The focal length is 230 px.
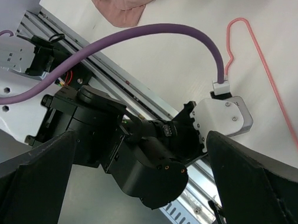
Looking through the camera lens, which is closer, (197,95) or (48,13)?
(197,95)

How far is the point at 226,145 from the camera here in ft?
0.382

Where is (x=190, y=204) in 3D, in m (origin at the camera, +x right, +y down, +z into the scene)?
(0.074, 0.166, 0.422)

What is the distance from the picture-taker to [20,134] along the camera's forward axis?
0.234 meters

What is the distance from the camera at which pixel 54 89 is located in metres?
0.246

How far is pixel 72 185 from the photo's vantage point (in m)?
0.569

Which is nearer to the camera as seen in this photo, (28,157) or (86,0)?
(28,157)

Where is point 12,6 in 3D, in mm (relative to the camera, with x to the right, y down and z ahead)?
(-439, -340, 716)

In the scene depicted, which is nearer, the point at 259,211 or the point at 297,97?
the point at 259,211

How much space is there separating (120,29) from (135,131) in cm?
35.9

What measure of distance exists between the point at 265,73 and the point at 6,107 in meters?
0.374

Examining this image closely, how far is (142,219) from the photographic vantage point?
46.8 cm

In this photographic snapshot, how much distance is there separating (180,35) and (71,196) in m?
0.455

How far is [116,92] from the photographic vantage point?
53.3 cm

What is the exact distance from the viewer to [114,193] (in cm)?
50.6

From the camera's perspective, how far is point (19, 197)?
0.266 ft

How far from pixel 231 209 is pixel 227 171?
18 millimetres
